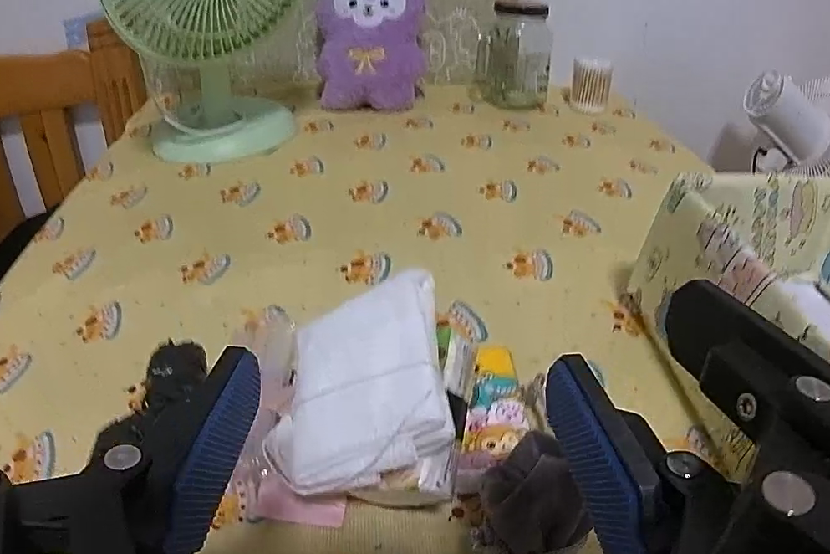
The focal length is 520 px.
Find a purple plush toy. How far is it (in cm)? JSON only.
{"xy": [373, 5], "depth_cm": 59.5}
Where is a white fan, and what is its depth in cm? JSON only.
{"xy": [827, 130], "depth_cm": 61.8}
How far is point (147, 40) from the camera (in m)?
0.40
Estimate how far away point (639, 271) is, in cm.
29.8
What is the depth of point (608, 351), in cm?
28.5
